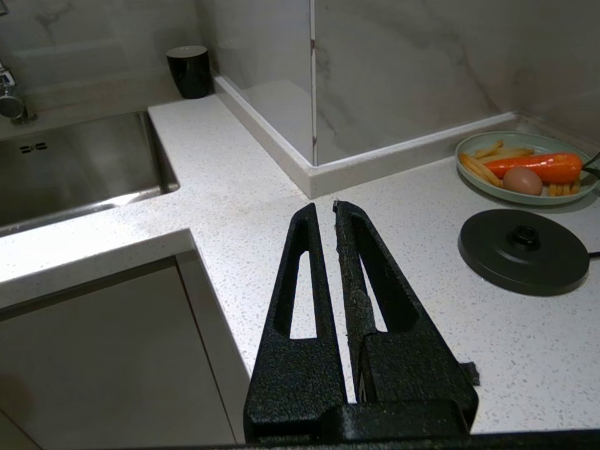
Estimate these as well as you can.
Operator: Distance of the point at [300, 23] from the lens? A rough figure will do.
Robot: ~474 millimetres.
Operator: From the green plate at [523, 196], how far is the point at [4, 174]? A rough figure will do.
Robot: ~969 millimetres.
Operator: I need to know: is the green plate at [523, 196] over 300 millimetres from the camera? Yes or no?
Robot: Yes.
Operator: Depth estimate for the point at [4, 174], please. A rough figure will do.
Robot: ~838 millimetres.
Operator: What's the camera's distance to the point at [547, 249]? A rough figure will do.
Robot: ~458 millimetres.
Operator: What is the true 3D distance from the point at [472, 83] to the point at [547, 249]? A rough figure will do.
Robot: ~286 millimetres.
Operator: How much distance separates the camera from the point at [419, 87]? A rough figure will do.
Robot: ~569 millimetres.
